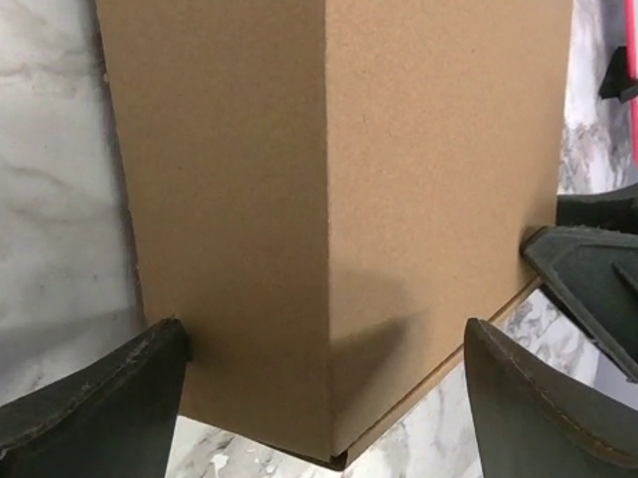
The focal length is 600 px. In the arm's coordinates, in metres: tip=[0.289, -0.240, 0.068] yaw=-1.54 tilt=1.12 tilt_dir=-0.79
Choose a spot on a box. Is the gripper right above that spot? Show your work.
Box: pixel (339, 49)
Spot straight below the gripper: (325, 331)
Error right in the picture: about -0.016 m (as if seen from straight overhead; perspective puts the point's pixel right of the landing spot)
Error up in the picture: about 0.064 m
Picture right, in the arm's axes = (cos(yaw), sin(yaw)) = (cos(-1.54), sin(-1.54)) = (0.031, -1.000)
Picture up, in the arm's axes = (-sin(yaw), cos(yaw)) = (1.000, 0.031)
Move = error right * picture right + error up * picture up = -0.016 * (0.031, -1.000) + 0.064 * (1.000, 0.031) = (0.064, 0.018) m
Target = tip + move = (0.289, -0.240) + (0.064, 0.018) = (0.353, -0.222) m
Distance to move = sqrt(0.064^2 + 0.018^2) = 0.066 m
Lined up (within 0.02 m)? 0.066 >= 0.02, so no
